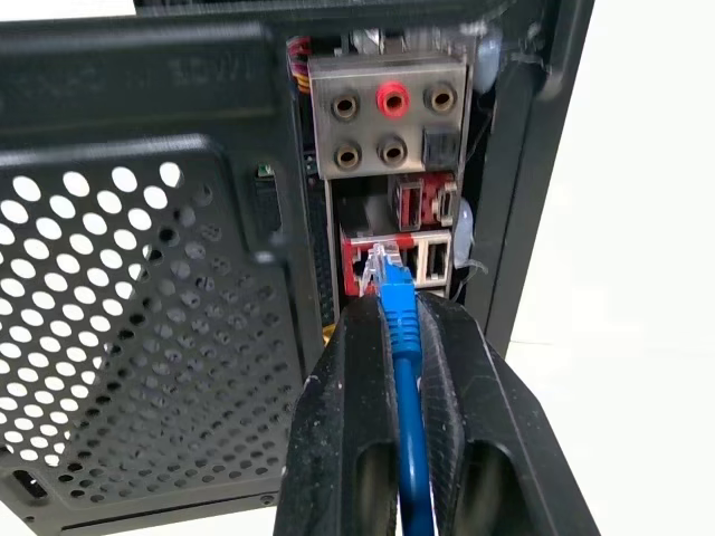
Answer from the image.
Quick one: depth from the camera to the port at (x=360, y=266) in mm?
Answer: 139 millimetres.
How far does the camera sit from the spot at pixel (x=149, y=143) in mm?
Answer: 101 millimetres.
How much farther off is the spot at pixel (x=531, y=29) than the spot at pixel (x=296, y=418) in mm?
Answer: 38 millimetres.
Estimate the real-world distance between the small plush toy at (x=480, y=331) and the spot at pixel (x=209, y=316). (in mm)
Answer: I can't see the small plush toy here.
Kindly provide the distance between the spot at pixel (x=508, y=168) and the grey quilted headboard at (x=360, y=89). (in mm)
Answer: There isn't a grey quilted headboard in this view.
